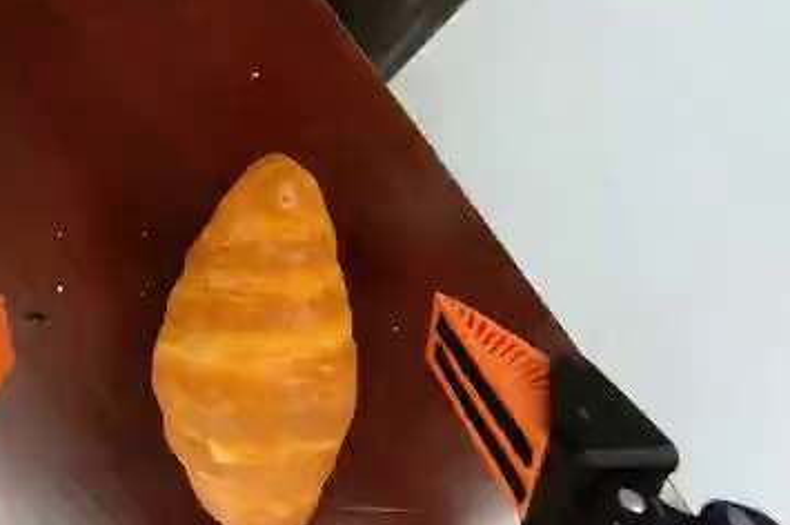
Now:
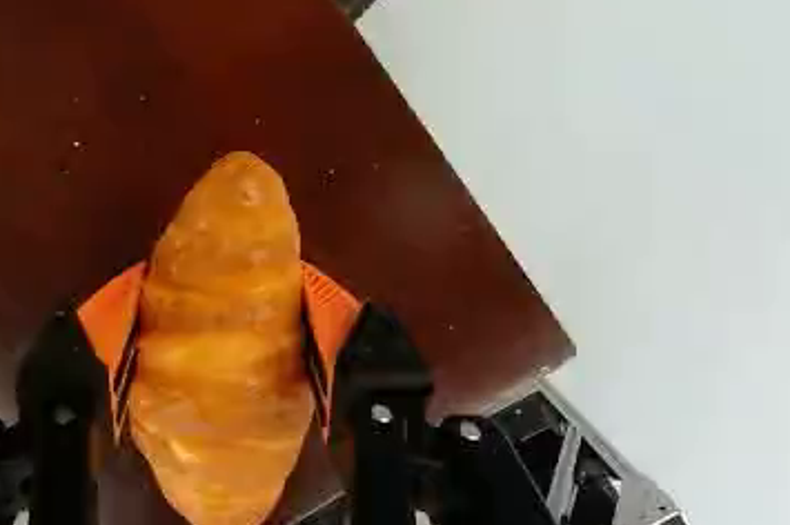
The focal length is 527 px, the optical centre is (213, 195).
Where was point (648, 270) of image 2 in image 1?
[702, 330]
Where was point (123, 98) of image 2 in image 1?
[119, 233]
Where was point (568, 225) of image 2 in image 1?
[614, 281]
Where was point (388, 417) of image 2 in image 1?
on the gripper
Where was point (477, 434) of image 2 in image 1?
on the gripper
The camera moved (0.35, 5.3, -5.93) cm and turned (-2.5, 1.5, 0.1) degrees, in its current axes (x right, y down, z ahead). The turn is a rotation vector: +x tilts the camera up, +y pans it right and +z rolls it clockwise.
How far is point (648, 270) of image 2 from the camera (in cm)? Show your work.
Same point in image 1: (702, 330)
Lens distortion: too large to triangulate
Depth: about 101.5 cm
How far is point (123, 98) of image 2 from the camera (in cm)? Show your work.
Same point in image 1: (119, 233)
Lens distortion: small
With the camera's turn undone = (119, 233) rotated by (2.5, -1.5, -0.1) degrees = (105, 210)
Parallax in y = 210 - 98 = 112 px
Pixels from centre = 210 - 195 = 15 px
Depth = (focal length * move down - pixels from centre * move ahead) / parallax = (527 * 5.3 - 15 * (-5.93)) / 112 = (2793.1 - (-88.95)) / 112 = 2882.05 / 112 = 25.7 cm
